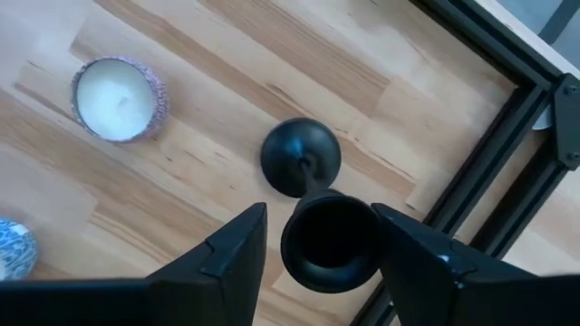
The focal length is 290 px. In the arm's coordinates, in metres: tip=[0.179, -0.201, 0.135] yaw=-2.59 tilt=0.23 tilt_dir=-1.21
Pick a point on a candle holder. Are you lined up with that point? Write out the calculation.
Candle holder: pixel (331, 250)
Where the gripper would land: (324, 212)
Gap right in the picture ≈ 0.000 m
Gap up in the picture ≈ -0.011 m
Picture right, in the arm's axes = (cos(yaw), sin(yaw)) = (cos(-2.59), sin(-2.59)) = (-0.852, -0.524)
Picture up, in the arm's axes = (-sin(yaw), cos(yaw)) = (0.524, -0.852)
Move = gap right × picture right + gap up × picture up = 0.000 × (-0.852, -0.524) + (-0.011) × (0.524, -0.852) = (-0.006, 0.009) m
New position = tip + move = (0.179, -0.201) + (-0.006, 0.009) = (0.173, -0.192) m
Distance to move = √((-0.006)² + 0.009²) = 0.011 m
Lined up (within 0.02 m)? 0.011 < 0.02, so yes
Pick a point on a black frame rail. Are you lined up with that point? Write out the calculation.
Black frame rail: pixel (459, 14)
Where the gripper would land: (324, 212)
Gap right in the picture ≈ 0.127 m
Gap up in the picture ≈ 0.120 m
Picture right, in the arm's axes = (cos(yaw), sin(yaw)) = (cos(-2.59), sin(-2.59)) = (-0.852, -0.524)
Picture up, in the arm's axes = (-sin(yaw), cos(yaw)) = (0.524, -0.852)
Move = gap right × picture right + gap up × picture up = 0.127 × (-0.852, -0.524) + 0.120 × (0.524, -0.852) = (-0.045, -0.169) m
New position = tip + move = (0.179, -0.201) + (-0.045, -0.169) = (0.134, -0.370) m
Distance to move = √((-0.045)² + (-0.169)²) = 0.175 m
Lined up (within 0.02 m)? 0.175 ≥ 0.02, so no
